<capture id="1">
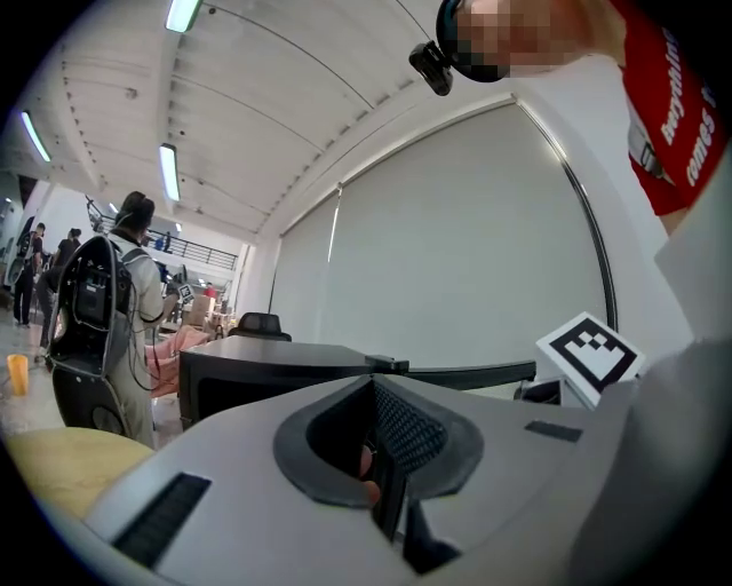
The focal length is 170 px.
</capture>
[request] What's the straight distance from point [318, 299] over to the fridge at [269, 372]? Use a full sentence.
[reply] From point [318, 299] to the fridge at [269, 372] it is 1.442 m.
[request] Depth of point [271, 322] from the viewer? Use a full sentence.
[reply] Measured from the camera, point [271, 322] is 1.356 m away.
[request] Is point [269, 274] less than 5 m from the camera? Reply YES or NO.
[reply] YES
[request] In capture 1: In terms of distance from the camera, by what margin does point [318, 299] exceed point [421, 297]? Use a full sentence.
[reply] The distance from the camera to point [318, 299] exceeds that to point [421, 297] by 0.708 m.
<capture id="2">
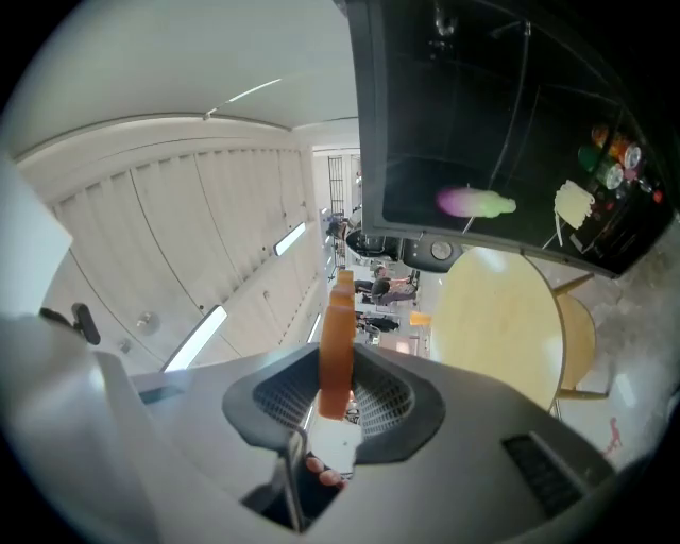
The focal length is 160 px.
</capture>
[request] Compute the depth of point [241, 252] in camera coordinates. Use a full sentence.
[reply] The distance between the lens and point [241, 252] is 2.179 m.
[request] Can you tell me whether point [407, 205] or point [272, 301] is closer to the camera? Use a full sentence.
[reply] Of point [407, 205] and point [272, 301], the camera is closer to point [407, 205].
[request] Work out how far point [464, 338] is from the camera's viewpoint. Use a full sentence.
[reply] From the viewpoint of this photo, point [464, 338] is 0.404 m away.
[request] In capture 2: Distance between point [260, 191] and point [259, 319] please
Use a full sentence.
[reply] The distance separating point [260, 191] and point [259, 319] is roughly 2.249 m.
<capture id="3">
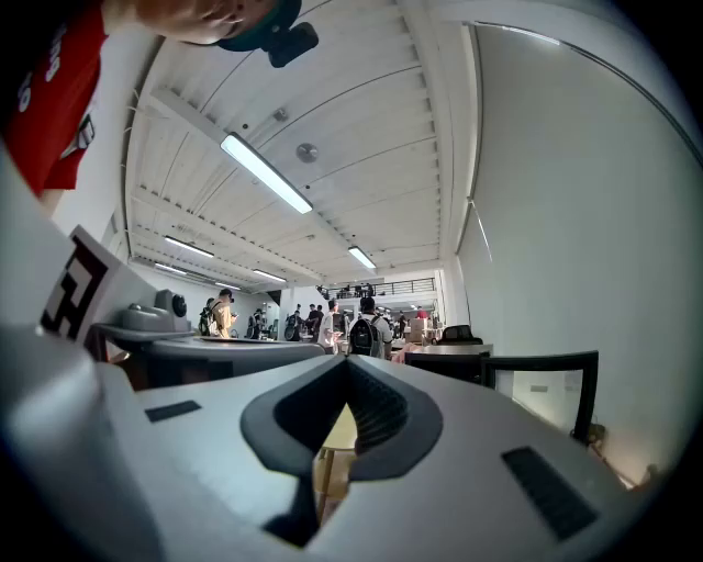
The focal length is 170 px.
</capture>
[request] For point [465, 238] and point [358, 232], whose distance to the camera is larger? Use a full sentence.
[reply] Of point [465, 238] and point [358, 232], the one sitting further away is point [358, 232].
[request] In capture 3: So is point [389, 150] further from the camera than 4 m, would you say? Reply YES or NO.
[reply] NO
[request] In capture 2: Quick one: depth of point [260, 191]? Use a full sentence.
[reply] Point [260, 191] sits 2.415 m from the camera.
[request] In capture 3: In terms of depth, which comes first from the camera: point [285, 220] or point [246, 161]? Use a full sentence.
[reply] Out of point [285, 220] and point [246, 161], closest to the camera is point [246, 161].
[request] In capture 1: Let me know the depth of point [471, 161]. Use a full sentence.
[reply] The depth of point [471, 161] is 0.822 m.
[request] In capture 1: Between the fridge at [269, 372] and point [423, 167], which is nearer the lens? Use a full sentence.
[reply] Comparing point [423, 167] and the fridge at [269, 372], the smaller distance from the camera belongs to the fridge at [269, 372].
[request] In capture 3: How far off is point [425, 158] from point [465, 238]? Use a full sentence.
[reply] The actual distance between point [465, 238] and point [425, 158] is close to 1.494 m.
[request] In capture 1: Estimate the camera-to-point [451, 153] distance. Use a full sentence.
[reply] Looking through the camera, point [451, 153] is about 0.923 m away.
